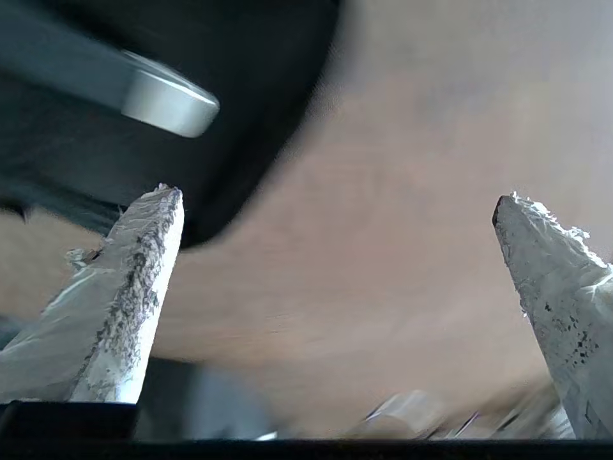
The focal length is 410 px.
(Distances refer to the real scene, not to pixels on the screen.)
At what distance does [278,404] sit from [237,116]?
59.1 cm

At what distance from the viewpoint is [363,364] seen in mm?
716

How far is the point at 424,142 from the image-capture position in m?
0.442

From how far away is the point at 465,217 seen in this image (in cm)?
52.0

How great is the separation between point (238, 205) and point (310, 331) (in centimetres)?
26.7

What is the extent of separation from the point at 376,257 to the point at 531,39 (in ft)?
0.969

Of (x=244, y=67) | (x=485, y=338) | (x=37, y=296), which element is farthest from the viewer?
(x=485, y=338)

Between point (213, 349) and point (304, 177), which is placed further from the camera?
point (213, 349)

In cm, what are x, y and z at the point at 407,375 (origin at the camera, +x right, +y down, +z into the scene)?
(18.6, 26.8, 75.4)

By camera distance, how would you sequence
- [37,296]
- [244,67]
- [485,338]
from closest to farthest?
[244,67] → [37,296] → [485,338]

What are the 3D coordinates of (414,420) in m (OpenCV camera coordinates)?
(0.234, 0.410, 0.884)

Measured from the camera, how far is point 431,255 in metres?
0.557

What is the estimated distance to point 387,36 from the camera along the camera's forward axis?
0.364 meters

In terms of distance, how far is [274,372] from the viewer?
0.709 meters

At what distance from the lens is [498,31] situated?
0.371m

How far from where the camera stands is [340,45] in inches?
14.25

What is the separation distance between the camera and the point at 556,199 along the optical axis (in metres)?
0.512

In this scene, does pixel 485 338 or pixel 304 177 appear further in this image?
pixel 485 338

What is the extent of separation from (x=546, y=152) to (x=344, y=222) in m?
0.244

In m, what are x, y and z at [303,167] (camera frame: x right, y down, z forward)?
(-0.003, -0.067, 0.446)

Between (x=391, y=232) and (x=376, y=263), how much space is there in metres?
0.054

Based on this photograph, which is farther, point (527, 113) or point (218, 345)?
point (218, 345)

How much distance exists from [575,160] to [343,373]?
49.0 centimetres
